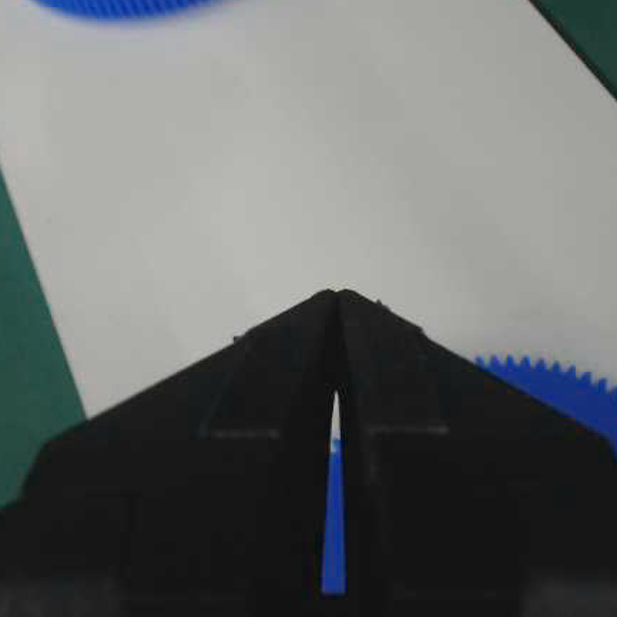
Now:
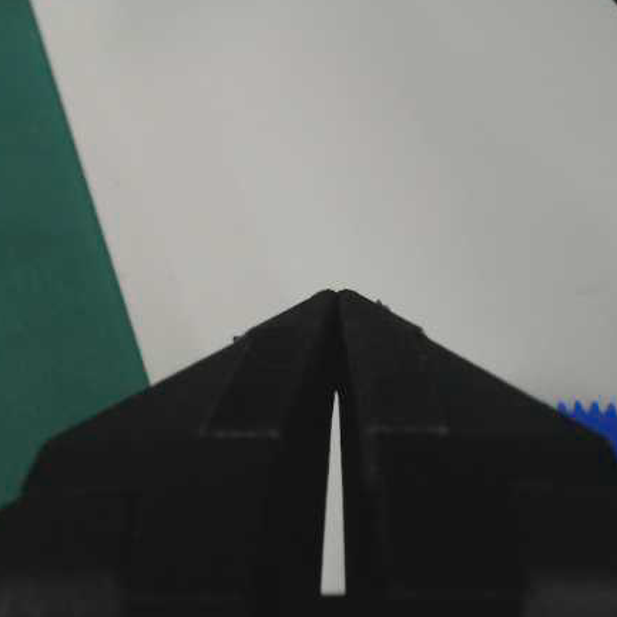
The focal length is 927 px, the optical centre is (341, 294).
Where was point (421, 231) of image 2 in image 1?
[360, 261]
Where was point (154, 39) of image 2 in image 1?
[84, 72]
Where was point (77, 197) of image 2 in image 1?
[13, 239]
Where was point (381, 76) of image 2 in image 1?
[314, 102]
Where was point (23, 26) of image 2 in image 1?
out of view
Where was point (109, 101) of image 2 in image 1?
[40, 139]
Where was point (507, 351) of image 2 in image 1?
hidden
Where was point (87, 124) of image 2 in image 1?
[19, 163]
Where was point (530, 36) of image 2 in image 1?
[461, 56]
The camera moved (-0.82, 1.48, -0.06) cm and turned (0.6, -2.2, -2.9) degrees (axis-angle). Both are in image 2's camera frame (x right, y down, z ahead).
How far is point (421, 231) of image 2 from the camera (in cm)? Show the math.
Same point in image 1: (360, 261)
Lens distortion: small
With the camera's turn undone = (360, 261) rotated by (-0.6, 2.2, 2.9) degrees = (397, 273)
Parallax in y = 273 - 231 = 42 px
Pixels from centre = 273 - 294 = -21 px
Depth = (focal length * move down - pixels from centre * move ahead) / parallax = (927 * 1.48 - (-21) * (-0.06)) / 42 = (1371.96 - 1.26) / 42 = 1370.7 / 42 = 32.6 cm
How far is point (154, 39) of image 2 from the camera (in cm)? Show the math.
Same point in image 1: (84, 72)
Lens distortion: small
With the camera's turn undone = (84, 72) rotated by (-0.6, 2.2, 2.9) degrees = (134, 73)
Parallax in y = 73 - 39 = 34 px
Pixels from centre = 73 - 294 = -221 px
Depth = (focal length * move down - pixels from centre * move ahead) / parallax = (927 * 1.48 - (-221) * (-0.06)) / 34 = (1371.96 - 13.26) / 34 = 1358.7 / 34 = 40.0 cm
